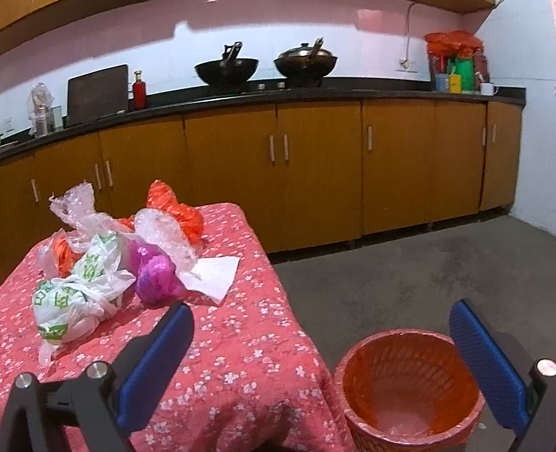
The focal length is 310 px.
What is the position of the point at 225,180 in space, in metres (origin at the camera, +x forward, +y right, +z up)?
(1.266, -0.223, 0.189)

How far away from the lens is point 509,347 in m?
0.07

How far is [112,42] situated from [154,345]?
6.496 ft

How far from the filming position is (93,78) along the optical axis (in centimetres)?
142.8

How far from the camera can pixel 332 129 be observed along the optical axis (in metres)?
1.26

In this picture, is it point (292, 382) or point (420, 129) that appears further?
point (420, 129)

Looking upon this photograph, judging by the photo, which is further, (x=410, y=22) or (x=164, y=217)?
(x=410, y=22)

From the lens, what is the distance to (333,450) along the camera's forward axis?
0.835ft

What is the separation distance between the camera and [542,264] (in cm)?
107.9

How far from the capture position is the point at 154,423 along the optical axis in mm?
222

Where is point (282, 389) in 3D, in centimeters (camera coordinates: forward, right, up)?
(25.1, 0.0, -14.8)

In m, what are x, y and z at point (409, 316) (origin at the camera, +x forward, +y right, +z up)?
(0.999, 0.461, -0.328)

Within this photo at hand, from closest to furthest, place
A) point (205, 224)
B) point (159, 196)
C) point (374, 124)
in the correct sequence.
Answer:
point (159, 196)
point (205, 224)
point (374, 124)

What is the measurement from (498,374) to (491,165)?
73.35 inches

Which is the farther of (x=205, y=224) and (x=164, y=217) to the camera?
(x=205, y=224)

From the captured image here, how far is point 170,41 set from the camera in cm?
147.6

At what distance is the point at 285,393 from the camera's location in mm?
250

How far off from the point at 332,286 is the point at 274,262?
340mm

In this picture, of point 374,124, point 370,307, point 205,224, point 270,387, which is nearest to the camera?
point 270,387

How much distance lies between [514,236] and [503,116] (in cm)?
71.6

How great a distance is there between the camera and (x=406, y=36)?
5.454 feet

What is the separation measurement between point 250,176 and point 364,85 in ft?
3.43

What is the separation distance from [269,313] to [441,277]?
43.11 inches
